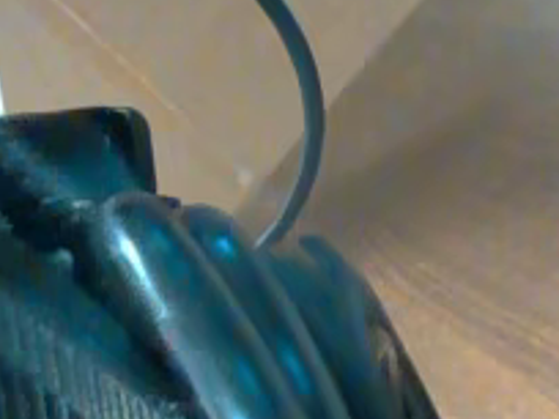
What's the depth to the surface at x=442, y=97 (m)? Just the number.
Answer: 0.870
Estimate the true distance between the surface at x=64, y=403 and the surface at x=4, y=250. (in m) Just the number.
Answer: 0.023
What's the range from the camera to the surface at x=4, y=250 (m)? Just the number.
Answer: 0.117
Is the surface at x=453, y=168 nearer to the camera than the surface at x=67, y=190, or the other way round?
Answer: surface at x=67, y=190
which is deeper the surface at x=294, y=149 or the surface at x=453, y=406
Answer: surface at x=294, y=149
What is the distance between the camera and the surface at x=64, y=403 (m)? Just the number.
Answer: 0.107
